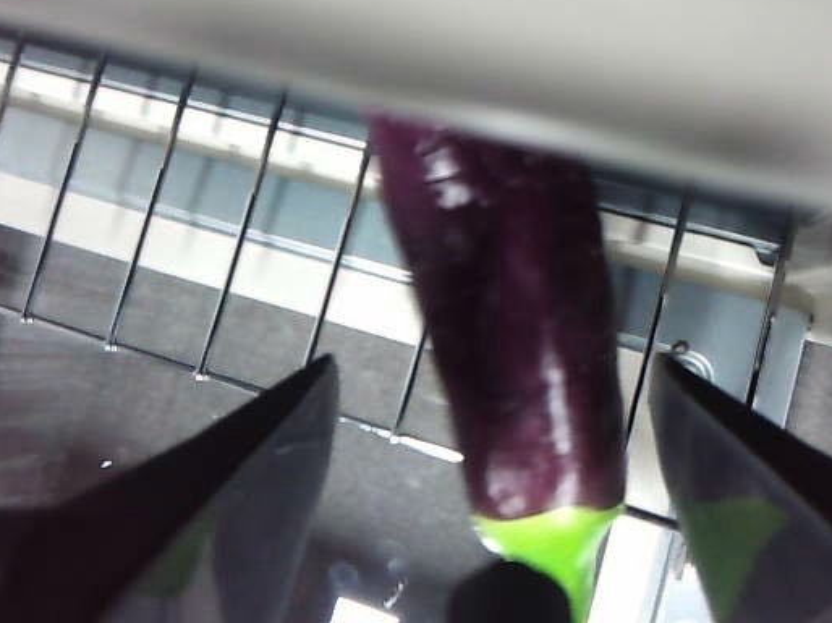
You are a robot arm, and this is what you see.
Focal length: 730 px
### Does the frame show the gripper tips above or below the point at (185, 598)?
Above.

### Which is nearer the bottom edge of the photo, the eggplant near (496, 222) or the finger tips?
The finger tips.

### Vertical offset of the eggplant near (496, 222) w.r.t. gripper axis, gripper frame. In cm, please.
3.2 cm up.

